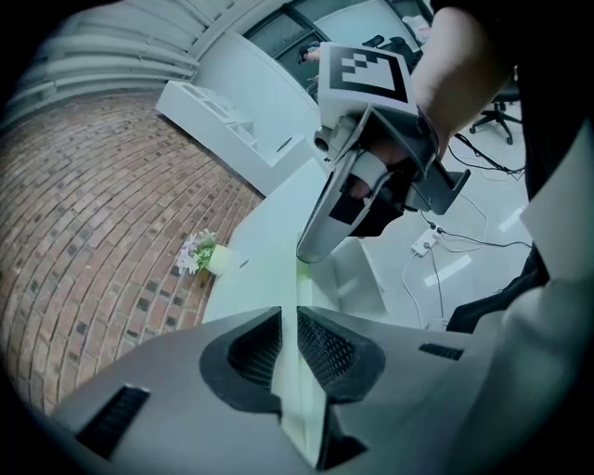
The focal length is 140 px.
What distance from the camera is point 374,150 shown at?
76 millimetres

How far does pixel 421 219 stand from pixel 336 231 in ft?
3.294

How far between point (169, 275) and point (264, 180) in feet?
3.309

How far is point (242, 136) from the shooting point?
1001mm

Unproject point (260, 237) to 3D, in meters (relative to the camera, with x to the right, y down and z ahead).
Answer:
(-0.116, 0.001, 0.464)

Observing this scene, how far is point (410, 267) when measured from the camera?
648 mm

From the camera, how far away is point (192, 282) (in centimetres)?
51.2

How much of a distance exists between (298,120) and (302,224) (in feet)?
6.962

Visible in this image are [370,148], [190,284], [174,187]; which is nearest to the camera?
[370,148]

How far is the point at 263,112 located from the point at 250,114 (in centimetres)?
18.6

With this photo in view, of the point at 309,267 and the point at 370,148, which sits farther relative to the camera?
the point at 309,267

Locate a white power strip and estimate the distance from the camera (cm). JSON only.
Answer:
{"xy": [424, 244], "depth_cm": 63.4}

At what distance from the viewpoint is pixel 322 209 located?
100mm

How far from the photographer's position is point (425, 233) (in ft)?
2.155

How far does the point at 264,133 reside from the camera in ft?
5.683

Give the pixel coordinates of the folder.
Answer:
(299, 381)

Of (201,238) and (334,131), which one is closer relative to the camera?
(334,131)

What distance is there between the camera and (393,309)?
60.3 cm

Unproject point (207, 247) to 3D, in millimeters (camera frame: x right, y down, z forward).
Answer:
(-357, 39, 519)
